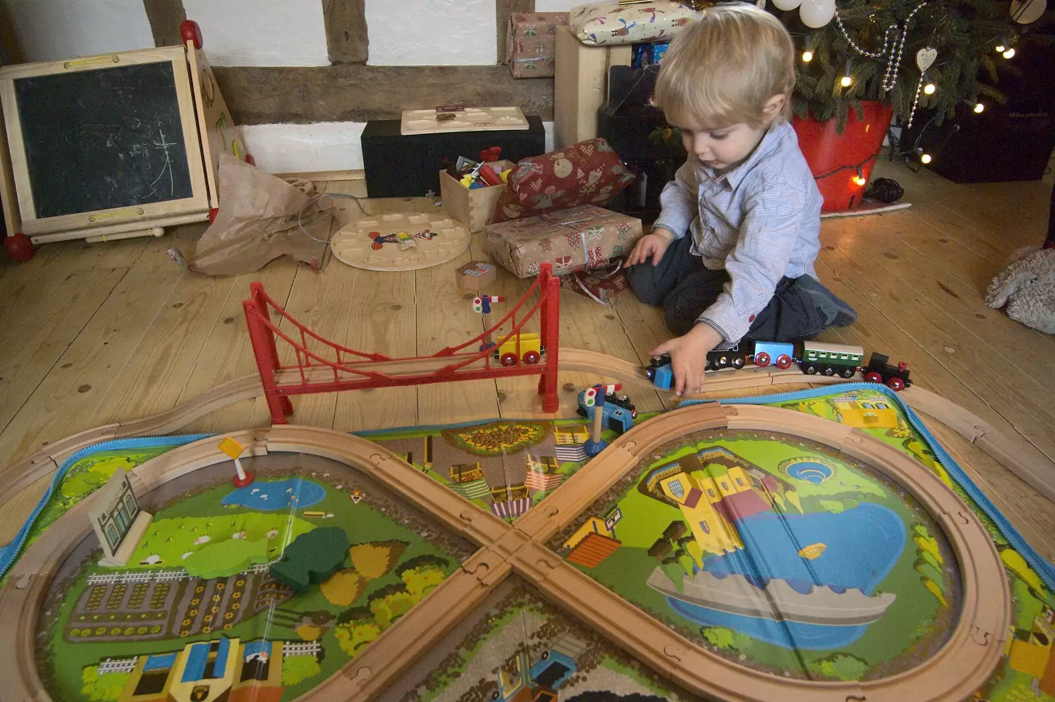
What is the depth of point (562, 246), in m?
1.56
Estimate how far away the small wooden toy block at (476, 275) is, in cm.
160.5
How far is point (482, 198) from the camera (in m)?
1.87
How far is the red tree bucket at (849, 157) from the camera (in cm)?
189.3
